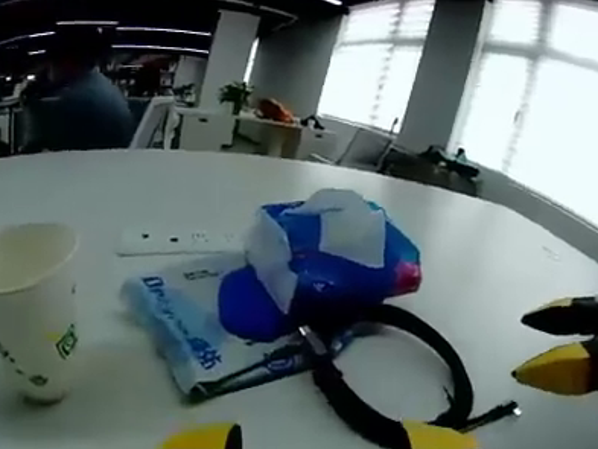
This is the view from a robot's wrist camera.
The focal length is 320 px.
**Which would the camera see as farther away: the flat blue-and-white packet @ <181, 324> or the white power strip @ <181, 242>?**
the white power strip

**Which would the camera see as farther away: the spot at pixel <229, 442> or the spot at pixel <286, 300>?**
the spot at pixel <286, 300>

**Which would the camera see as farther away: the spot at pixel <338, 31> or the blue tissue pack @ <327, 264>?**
the spot at pixel <338, 31>

